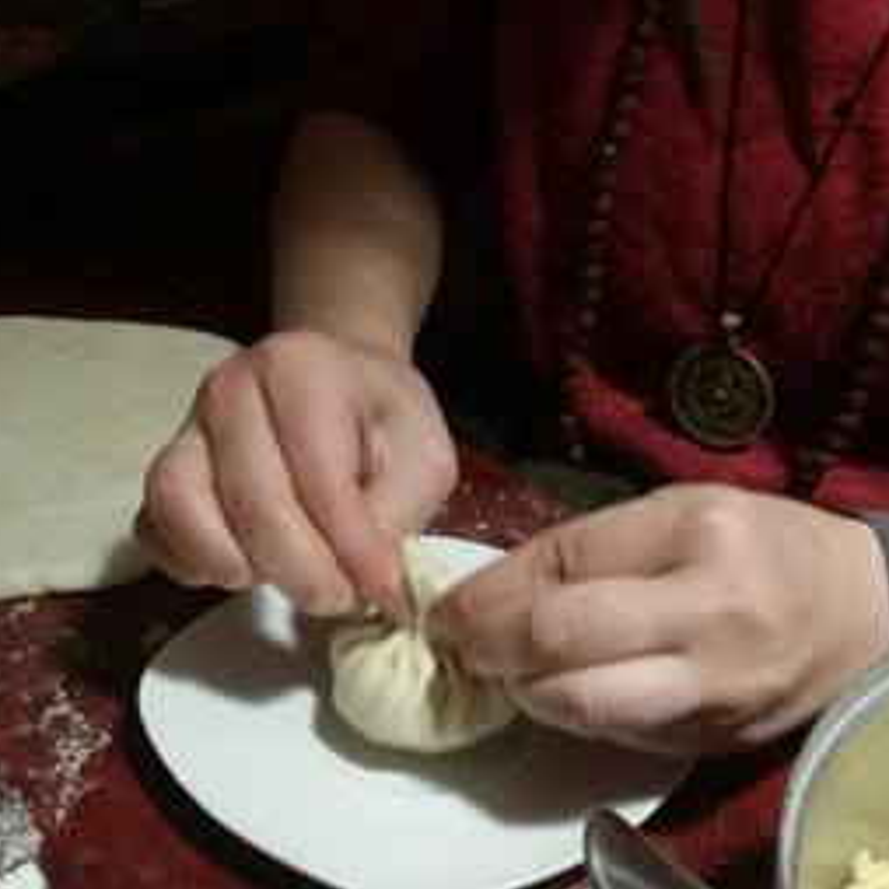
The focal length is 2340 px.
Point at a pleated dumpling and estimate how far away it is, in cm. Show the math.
Location: (411, 673)
Edges: (404, 540), (449, 750)
Size in the image = sqrt((449 - 404)^2 + (750 - 540)^2) = 215 px
Actual size: about 7.5 cm
Depth = focal length * actual size / size in the image = 2340 * 7.5 / 215 = 81.6 cm
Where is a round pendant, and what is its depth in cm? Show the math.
Location: (719, 393)
Edges: (691, 348), (747, 442)
Size in the image = sqrt((747 - 691)^2 + (442 - 348)^2) = 109 px
Actual size: about 4.6 cm
Depth = focal length * actual size / size in the image = 2340 * 4.6 / 109 = 98.8 cm
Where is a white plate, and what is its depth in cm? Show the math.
Location: (358, 785)
Edges: (141, 687), (638, 820)
Size in the image = sqrt((638 - 141)^2 + (820 - 687)^2) = 514 px
Actual size: about 17.8 cm
Depth = focal length * actual size / size in the image = 2340 * 17.8 / 514 = 81.0 cm
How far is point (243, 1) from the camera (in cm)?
134.0
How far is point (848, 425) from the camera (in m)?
0.956
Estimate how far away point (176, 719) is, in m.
0.826
